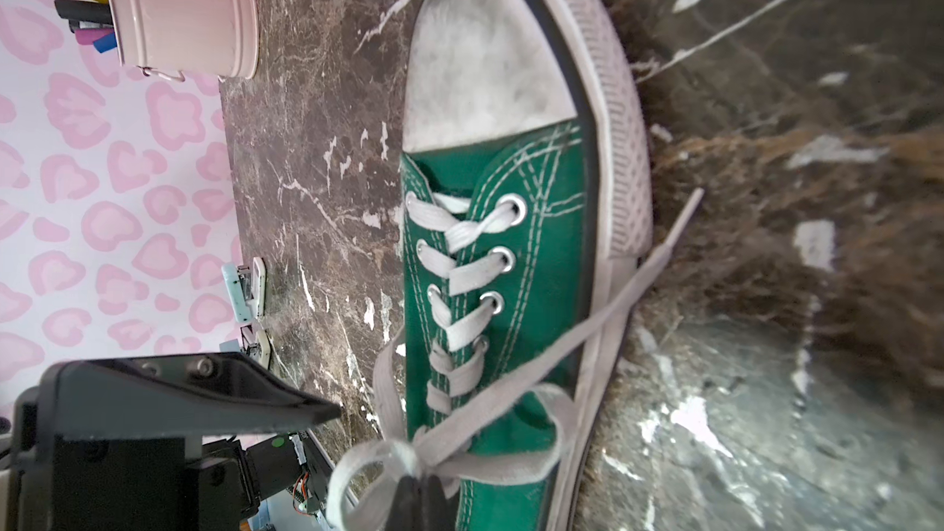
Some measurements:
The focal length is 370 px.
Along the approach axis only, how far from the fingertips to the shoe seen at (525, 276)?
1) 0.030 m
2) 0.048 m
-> 2) 0.048 m
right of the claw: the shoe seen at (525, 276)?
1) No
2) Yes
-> 2) Yes
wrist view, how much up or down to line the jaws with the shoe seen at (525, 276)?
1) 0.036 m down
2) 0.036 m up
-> 2) 0.036 m up
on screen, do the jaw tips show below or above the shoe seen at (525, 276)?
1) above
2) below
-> 2) below
